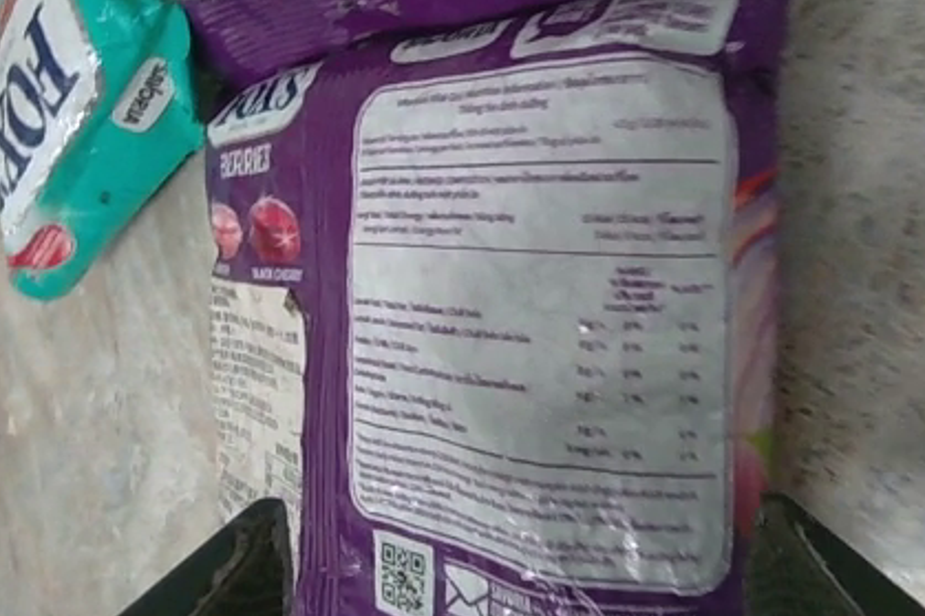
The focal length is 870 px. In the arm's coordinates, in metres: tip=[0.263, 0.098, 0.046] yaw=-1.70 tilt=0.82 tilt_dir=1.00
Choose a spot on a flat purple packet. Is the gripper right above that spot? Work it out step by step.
Flat purple packet: pixel (539, 316)
Spot straight below the gripper: (553, 525)
Offset right in the picture ≈ -0.004 m
Offset up in the picture ≈ 0.024 m
Picture right, in the arm's axes = (cos(yaw), sin(yaw)) = (cos(-1.70), sin(-1.70)) = (-0.129, -0.992)
Picture up, in the arm's axes = (-sin(yaw), cos(yaw)) = (0.992, -0.129)
Move = offset right × picture right + offset up × picture up = -0.004 × (-0.129, -0.992) + 0.024 × (0.992, -0.129) = (0.024, 0.001) m
Target = tip + move = (0.263, 0.098) + (0.024, 0.001) = (0.287, 0.099) m
Length of the move = √(0.024² + 0.001²) = 0.024 m
Lined up (within 0.02 m)? 0.024 ≥ 0.02, so no
